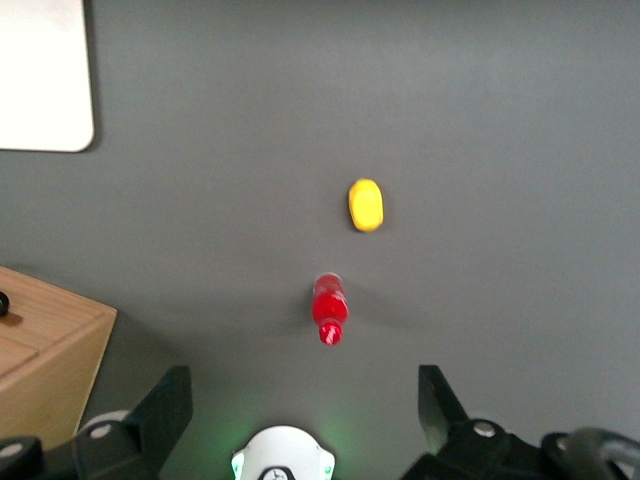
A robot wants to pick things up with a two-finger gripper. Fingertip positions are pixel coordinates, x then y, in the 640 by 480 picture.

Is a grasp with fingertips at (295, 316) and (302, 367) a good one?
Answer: No

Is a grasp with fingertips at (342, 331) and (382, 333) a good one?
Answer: No

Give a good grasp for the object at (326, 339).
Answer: [[311, 327], [348, 323]]

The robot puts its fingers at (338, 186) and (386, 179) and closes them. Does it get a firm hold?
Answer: Yes

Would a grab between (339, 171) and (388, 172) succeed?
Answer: No

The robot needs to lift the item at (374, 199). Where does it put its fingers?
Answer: [[342, 206], [385, 202]]

